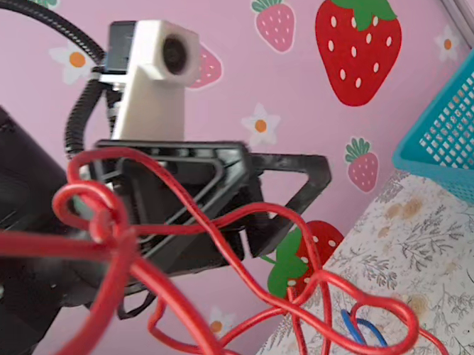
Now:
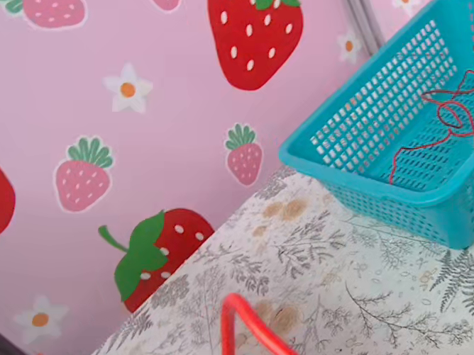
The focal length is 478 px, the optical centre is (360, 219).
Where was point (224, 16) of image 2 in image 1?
[331, 44]
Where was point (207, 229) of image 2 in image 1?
[338, 236]
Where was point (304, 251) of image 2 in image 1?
[426, 245]
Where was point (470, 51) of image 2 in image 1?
out of view
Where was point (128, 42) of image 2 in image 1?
[256, 85]
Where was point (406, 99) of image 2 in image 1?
out of view
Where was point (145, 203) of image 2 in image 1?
hidden
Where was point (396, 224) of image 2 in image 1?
out of view
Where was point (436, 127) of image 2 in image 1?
out of view
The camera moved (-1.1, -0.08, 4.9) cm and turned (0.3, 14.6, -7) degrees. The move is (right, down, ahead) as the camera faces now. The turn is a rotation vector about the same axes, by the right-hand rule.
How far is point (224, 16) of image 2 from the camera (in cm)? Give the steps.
In image 1: (331, 44)
Lens distortion: small, but non-square pixels can throw off triangulation
Depth: about 71.8 cm
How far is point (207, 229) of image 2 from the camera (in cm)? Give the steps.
In image 1: (338, 236)
Lens distortion: small
Corrected for the turn = (338, 236) rotated by (-0.3, -14.6, 7) degrees = (210, 229)
Shift in x = 210 - 207 = 3 px, too small to triangulate
Depth: about 77.2 cm
